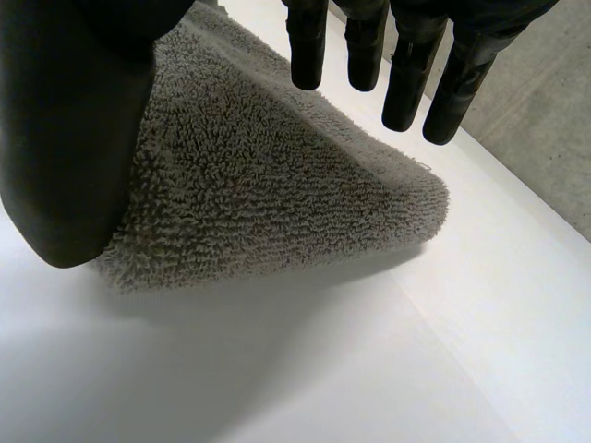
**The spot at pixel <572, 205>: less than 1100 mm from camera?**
yes

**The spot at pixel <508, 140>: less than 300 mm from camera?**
no

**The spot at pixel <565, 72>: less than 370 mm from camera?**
no

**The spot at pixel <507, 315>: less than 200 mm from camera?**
no

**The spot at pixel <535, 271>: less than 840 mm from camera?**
yes

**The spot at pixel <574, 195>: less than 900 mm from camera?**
yes

